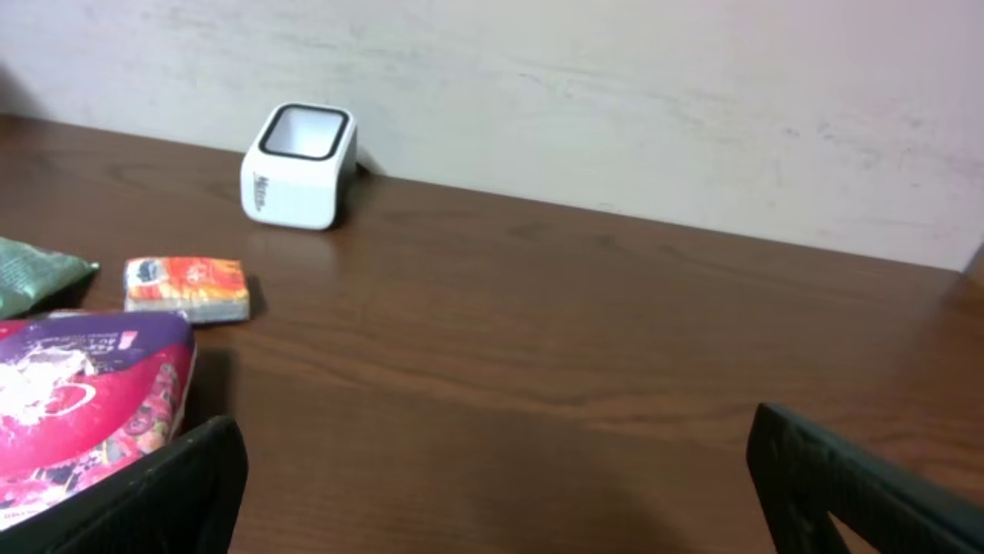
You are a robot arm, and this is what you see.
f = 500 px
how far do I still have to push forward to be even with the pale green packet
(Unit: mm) 220 mm
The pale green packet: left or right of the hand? left
